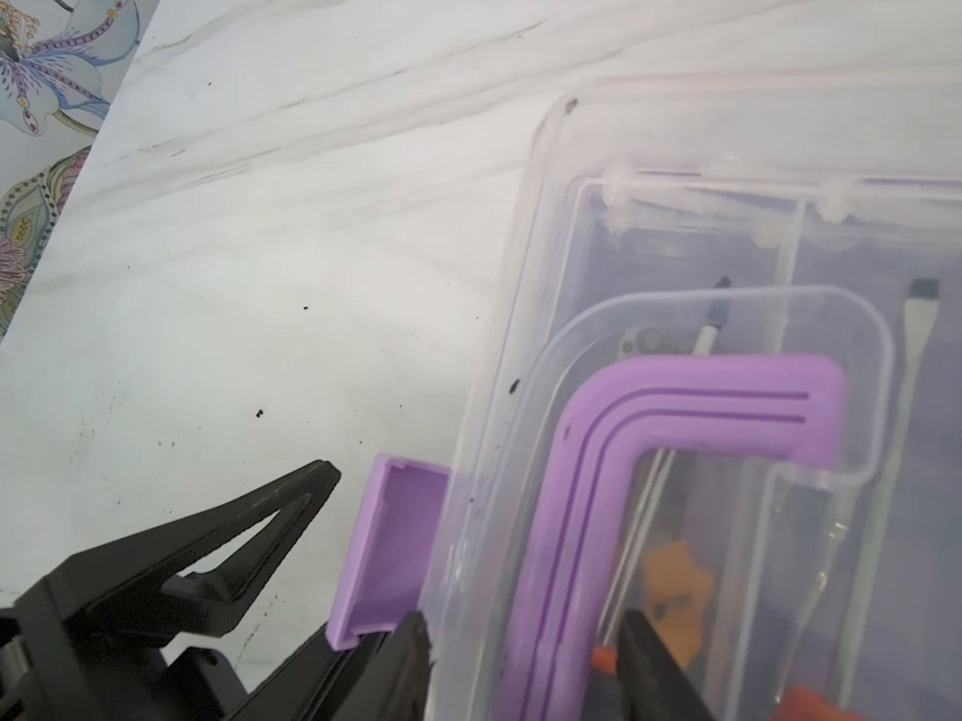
### If a robot asked for the leftmost of the purple handle at [666, 408] and the purple latch at [391, 546] picked the purple handle at [666, 408], did it make a mistake?
yes

### Suppose the camera faces due south. Is the purple handle at [666, 408] on the west or east side of the purple latch at [391, 546]?
west

### Dragging both straight at the camera, does the purple latch at [391, 546] reach it before the purple handle at [666, 408]?
no

### In pixel coordinates where y counts downward from the top row, which of the purple latch at [391, 546] or the purple handle at [666, 408] has the larger y value?
the purple latch

### Using a heat-style depth colormap where near is light and far is dark, would the purple handle at [666, 408] or the purple latch at [391, 546] be the lighter patch? Answer the purple handle at [666, 408] or the purple latch at [391, 546].
the purple handle

